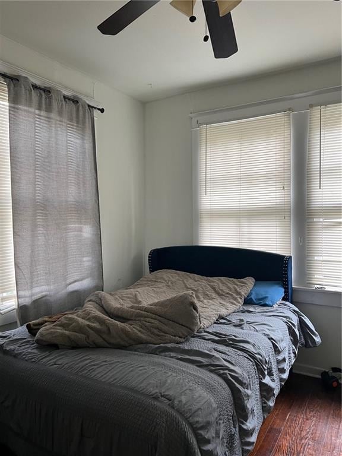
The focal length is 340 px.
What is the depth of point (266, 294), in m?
2.748
